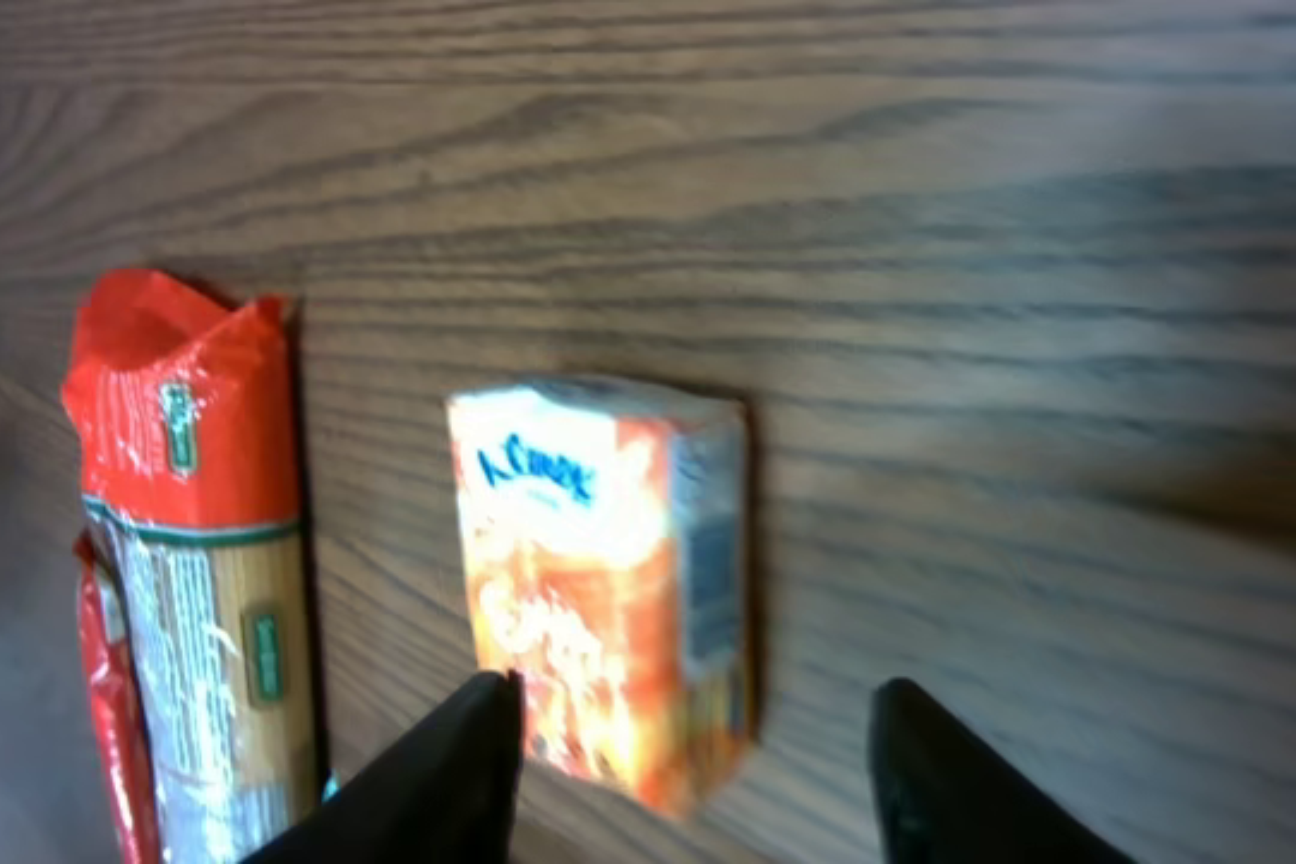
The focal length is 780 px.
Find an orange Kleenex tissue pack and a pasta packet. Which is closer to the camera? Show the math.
Orange Kleenex tissue pack: pixel (601, 459), depth ≈ 12.8 cm
Pasta packet: pixel (174, 394), depth ≈ 20.5 cm
Compare the depths: 12.8 < 20.5
Answer: orange Kleenex tissue pack
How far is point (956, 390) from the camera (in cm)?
12.4
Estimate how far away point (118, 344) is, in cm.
21.7
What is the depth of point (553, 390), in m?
0.14
